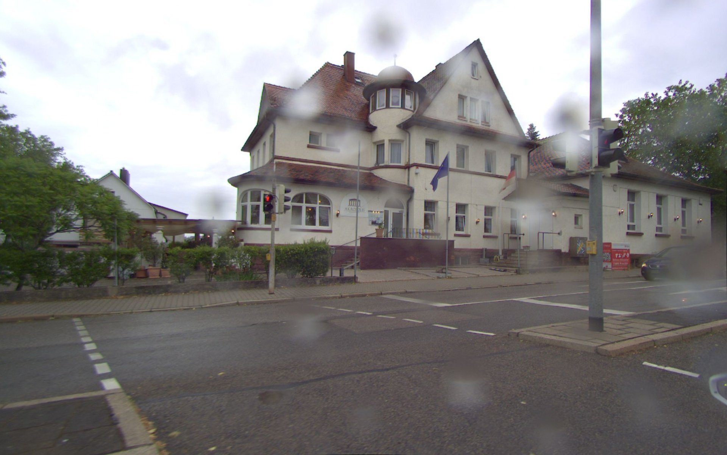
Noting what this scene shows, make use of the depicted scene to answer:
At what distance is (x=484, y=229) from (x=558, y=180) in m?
5.11

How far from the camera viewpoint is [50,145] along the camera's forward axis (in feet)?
152

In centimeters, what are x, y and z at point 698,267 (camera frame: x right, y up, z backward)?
(1378, -146, -1546)

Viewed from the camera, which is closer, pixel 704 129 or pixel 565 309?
pixel 565 309

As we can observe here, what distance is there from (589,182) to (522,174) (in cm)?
2117

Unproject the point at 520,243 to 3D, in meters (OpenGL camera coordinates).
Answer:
(9.24, -0.77, -22.39)

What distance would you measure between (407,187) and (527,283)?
933 cm

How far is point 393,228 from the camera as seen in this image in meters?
21.3

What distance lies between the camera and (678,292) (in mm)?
10355

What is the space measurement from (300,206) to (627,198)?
20.2m

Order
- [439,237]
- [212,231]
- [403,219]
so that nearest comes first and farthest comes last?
1. [212,231]
2. [439,237]
3. [403,219]

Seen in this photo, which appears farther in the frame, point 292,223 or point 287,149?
point 287,149

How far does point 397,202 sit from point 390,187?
3.68 feet

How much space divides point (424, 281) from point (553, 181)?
12119 millimetres

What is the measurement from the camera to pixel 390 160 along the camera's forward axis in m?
22.3

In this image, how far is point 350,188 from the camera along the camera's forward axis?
795 inches

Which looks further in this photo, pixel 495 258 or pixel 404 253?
pixel 495 258

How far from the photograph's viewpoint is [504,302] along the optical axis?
8.83 meters

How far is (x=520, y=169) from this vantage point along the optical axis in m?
25.3

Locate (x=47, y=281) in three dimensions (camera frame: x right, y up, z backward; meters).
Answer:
(-9.04, -1.39, -10.58)

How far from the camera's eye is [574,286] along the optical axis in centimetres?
1236

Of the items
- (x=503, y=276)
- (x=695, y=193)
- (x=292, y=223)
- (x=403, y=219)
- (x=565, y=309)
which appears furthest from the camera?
(x=695, y=193)

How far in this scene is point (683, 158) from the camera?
31.3 metres
